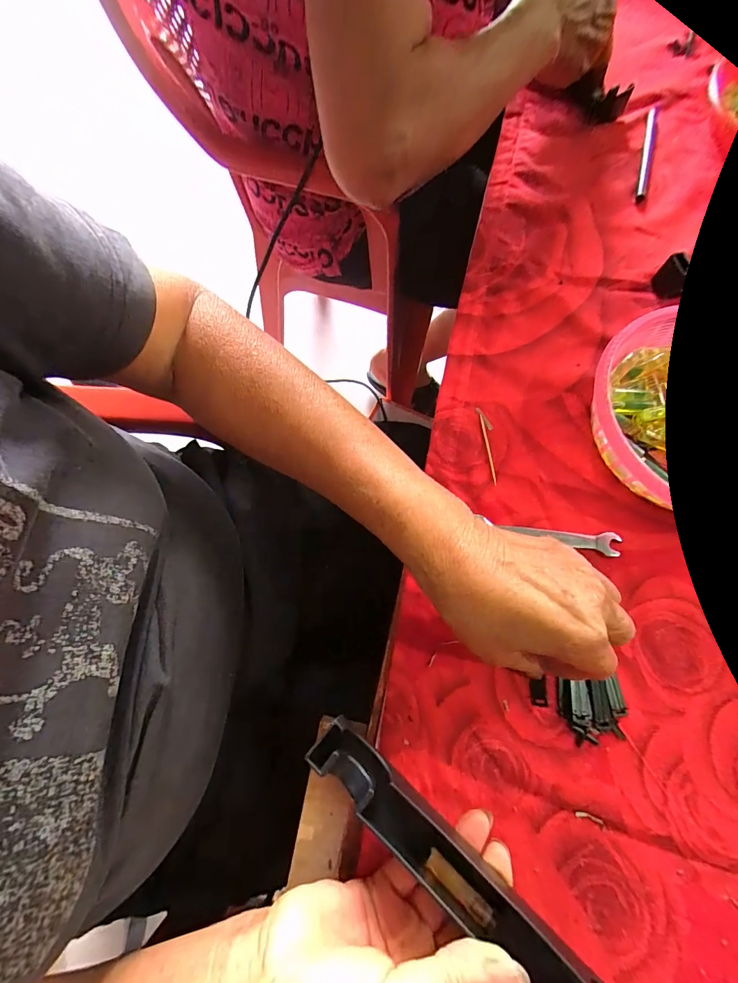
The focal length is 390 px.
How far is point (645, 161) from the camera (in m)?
0.420
